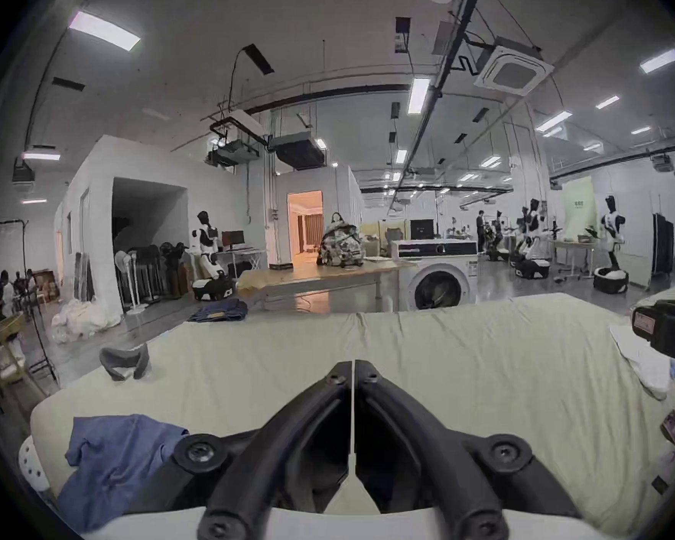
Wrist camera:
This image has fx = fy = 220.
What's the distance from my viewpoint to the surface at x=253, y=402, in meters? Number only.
0.401
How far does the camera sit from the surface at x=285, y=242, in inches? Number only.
264.3
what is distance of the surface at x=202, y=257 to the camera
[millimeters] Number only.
3341
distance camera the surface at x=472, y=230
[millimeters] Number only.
6721
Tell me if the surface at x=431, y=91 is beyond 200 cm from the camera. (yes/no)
yes
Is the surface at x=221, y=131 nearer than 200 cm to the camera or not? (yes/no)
no
